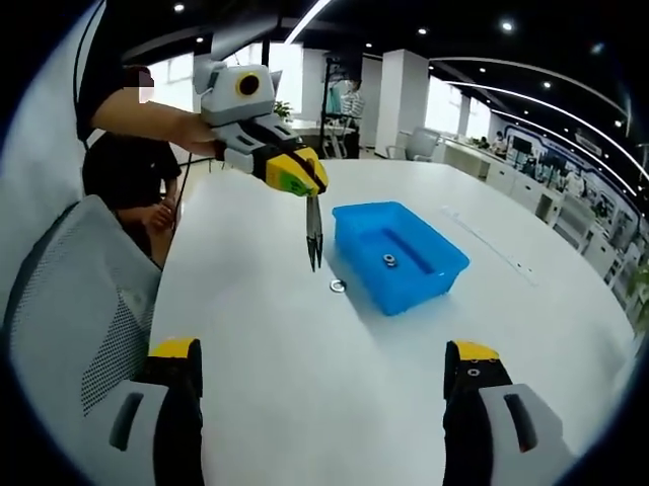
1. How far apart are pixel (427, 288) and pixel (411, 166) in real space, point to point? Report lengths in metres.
0.75 m
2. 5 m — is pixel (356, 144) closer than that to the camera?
yep
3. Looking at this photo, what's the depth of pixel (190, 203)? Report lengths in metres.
0.42 m
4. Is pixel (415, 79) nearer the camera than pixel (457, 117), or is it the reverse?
pixel (415, 79)
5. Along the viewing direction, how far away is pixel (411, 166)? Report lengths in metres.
0.80 m
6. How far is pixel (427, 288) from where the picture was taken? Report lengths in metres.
0.21 m
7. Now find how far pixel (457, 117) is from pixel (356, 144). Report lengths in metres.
4.34 m
